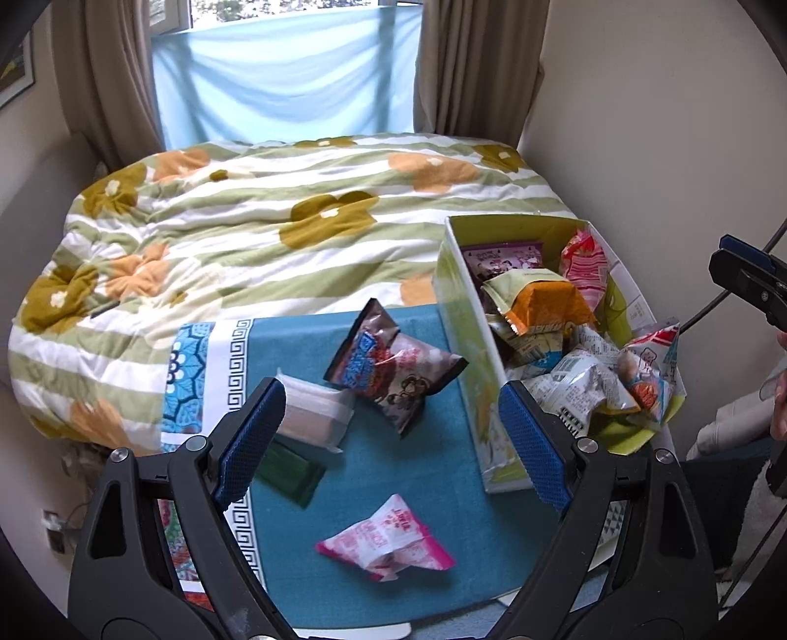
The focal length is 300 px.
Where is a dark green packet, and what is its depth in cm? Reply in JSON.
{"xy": [290, 473], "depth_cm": 26.9}
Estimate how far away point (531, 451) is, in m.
0.074
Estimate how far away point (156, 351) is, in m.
0.517
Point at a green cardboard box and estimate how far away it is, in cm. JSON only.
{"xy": [460, 315], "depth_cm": 30.6}
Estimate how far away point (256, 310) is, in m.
0.575
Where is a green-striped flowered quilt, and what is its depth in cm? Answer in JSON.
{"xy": [256, 232], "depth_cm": 72.0}
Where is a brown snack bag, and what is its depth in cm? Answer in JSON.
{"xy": [394, 367], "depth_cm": 28.1}
